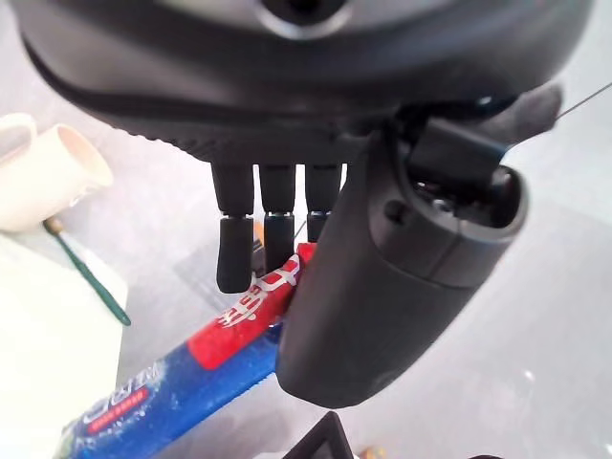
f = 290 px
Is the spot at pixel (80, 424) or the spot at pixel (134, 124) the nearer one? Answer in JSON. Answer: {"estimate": "spot at pixel (134, 124)"}
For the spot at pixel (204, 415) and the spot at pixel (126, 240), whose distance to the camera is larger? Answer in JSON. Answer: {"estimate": "spot at pixel (126, 240)"}
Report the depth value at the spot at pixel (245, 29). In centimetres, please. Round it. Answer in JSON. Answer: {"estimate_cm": 4}
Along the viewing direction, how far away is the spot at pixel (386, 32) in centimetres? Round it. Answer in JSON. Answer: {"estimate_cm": 4}
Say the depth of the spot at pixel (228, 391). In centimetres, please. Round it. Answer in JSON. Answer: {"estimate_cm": 9}
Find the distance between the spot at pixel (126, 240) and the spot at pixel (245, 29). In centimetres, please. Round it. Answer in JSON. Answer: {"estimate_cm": 51}
